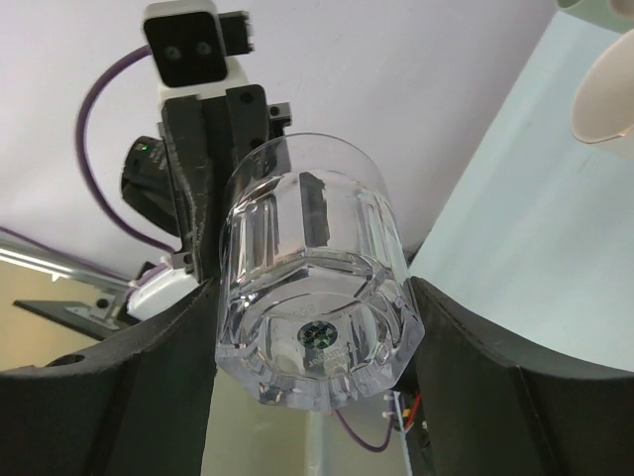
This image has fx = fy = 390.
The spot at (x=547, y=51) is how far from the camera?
Looks like 54.3 cm.
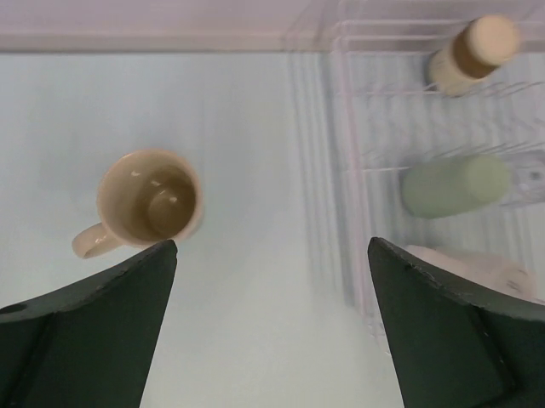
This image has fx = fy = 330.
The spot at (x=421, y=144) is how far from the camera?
Looks like 48.1 cm.
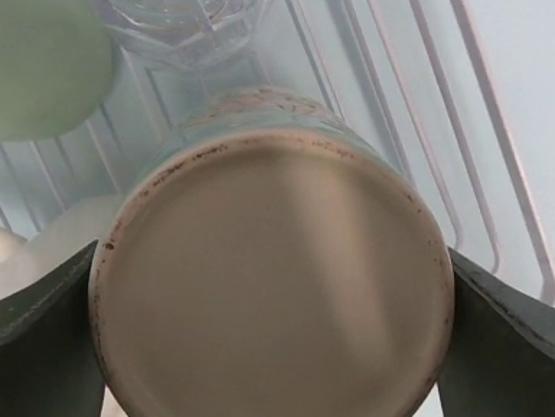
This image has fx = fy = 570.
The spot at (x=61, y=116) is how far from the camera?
Looks like 23.6 cm.
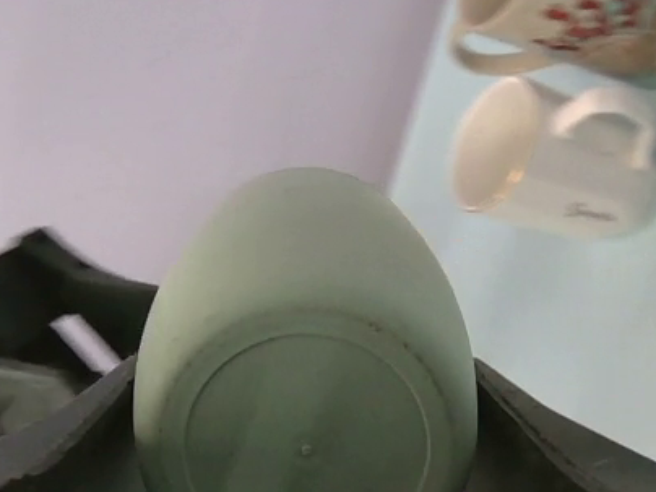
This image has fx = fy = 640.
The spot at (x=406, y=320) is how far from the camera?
Looks like 9.3 cm.
